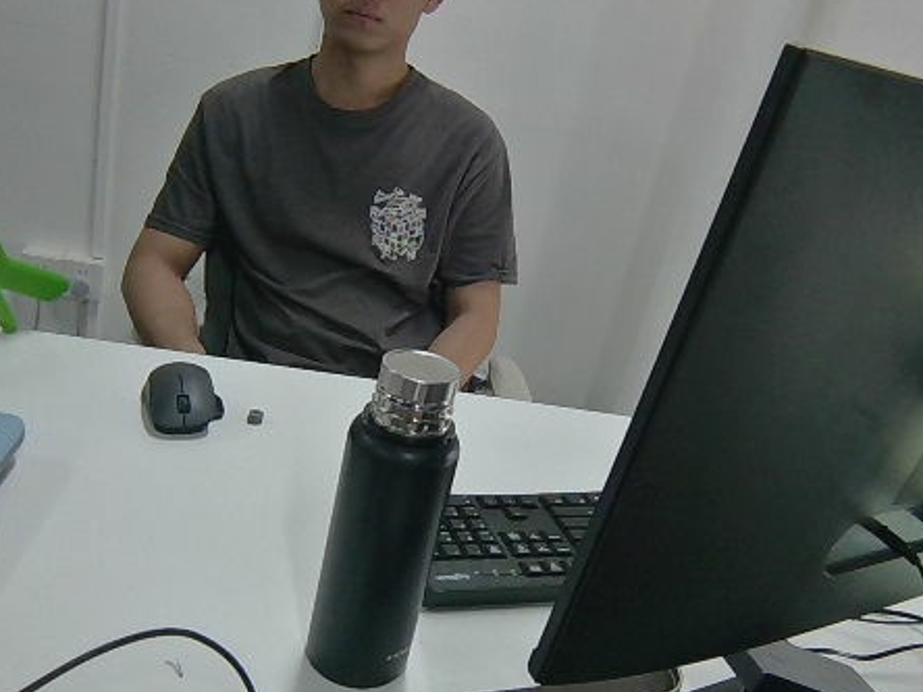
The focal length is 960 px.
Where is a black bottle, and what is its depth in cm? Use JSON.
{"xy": [379, 524], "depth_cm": 58.7}
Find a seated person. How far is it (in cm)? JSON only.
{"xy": [344, 192], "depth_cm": 135.1}
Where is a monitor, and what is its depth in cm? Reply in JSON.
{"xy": [863, 377], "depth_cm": 46.2}
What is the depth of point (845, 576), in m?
0.575
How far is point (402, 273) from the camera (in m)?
1.365
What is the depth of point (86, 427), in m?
0.852
